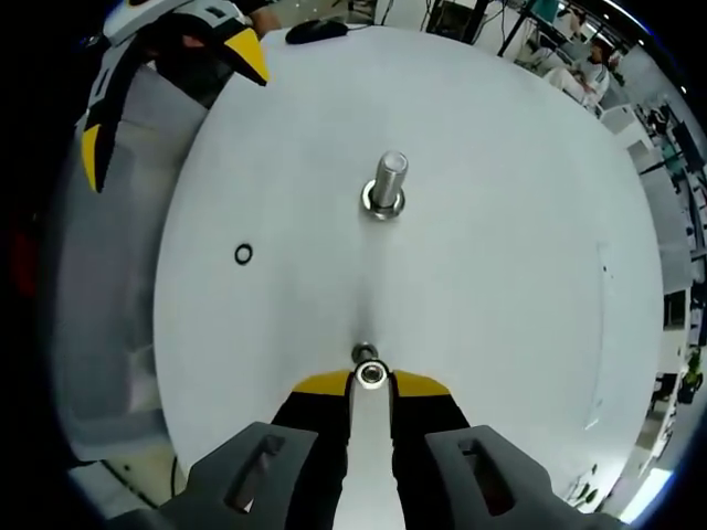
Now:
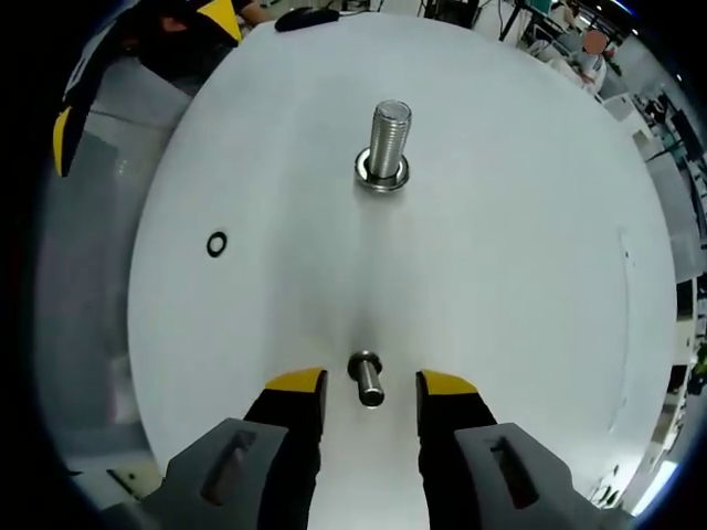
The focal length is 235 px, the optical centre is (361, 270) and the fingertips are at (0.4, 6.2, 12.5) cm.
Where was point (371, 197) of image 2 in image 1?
[373, 221]
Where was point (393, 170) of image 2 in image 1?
[392, 201]
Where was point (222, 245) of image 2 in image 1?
[248, 256]
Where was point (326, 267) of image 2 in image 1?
[334, 279]
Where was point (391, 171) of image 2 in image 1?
[390, 202]
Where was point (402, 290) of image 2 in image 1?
[396, 301]
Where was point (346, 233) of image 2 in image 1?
[351, 251]
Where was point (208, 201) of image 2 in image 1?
[231, 215]
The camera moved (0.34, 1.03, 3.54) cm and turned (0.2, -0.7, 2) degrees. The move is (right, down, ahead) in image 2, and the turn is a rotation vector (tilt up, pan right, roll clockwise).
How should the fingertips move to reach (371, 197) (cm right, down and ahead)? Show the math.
In image 1: (373, 221)
Lens distortion: too large to triangulate
Estimated depth ~ 15.3 cm
Right of the camera ~ 0.7 cm
Down from the camera ~ -4.9 cm
Offset = (right, down, depth) - fingertips = (0.7, -4.9, 15.3) - (0.4, 6.2, 12.5) = (0.3, -11.1, 2.8) cm
Between the fingers? no
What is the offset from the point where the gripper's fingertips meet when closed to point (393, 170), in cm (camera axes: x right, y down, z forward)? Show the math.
In image 1: (392, 201)
Lens distortion: too large to triangulate
Estimated depth ~ 13.2 cm
Right of the camera ~ 1.9 cm
Down from the camera ~ -6.0 cm
Offset = (right, down, depth) - fingertips = (1.9, -6.0, 13.2) - (0.4, 6.2, 12.5) = (1.5, -12.2, 0.7) cm
Between the fingers? no
